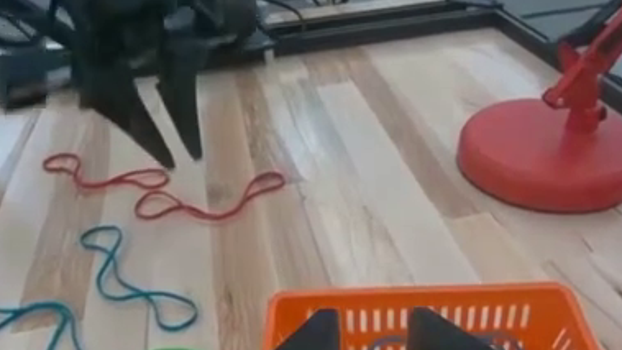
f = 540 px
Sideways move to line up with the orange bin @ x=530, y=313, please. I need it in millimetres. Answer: right by 96 mm
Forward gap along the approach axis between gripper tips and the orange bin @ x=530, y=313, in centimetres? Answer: around 15.0 cm
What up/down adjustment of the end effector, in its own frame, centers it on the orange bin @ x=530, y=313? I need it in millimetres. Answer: down by 78 mm
